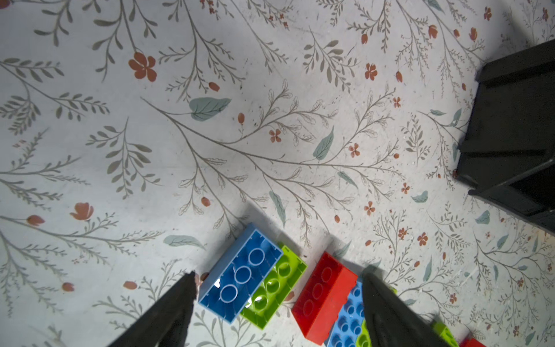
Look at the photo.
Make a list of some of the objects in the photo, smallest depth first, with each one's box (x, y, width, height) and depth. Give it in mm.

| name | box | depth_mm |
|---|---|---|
| blue toy brick | [198, 223, 85, 100] | 147 |
| red toy brick | [292, 252, 65, 93] | 166 |
| green toy brick | [240, 243, 67, 86] | 169 |
| blue toy brick | [325, 280, 40, 67] | 182 |

